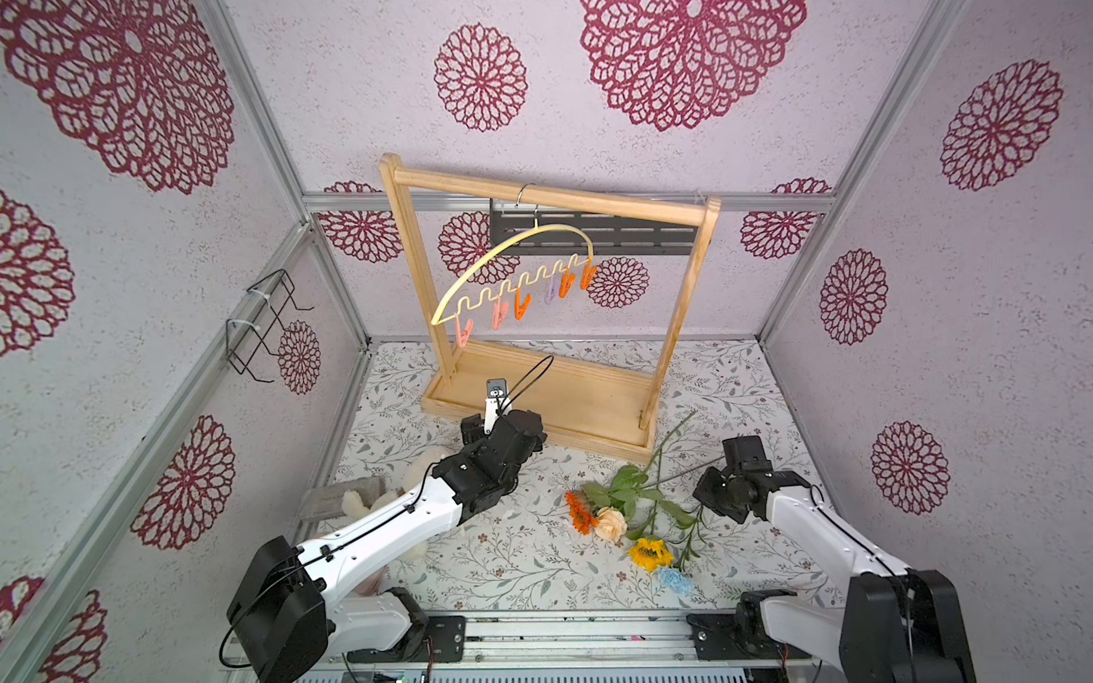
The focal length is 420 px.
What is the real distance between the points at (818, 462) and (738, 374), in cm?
28.6
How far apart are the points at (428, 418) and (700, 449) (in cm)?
66.9
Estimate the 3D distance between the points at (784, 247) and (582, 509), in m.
0.82
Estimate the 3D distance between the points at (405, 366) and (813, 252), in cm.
108.9
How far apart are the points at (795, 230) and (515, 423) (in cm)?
88.7
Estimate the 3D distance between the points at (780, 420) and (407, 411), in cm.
94.9
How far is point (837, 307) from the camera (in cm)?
98.8
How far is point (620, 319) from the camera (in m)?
1.25
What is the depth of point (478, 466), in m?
0.61
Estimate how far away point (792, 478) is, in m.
0.63
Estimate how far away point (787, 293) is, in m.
1.14
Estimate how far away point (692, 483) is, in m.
0.95
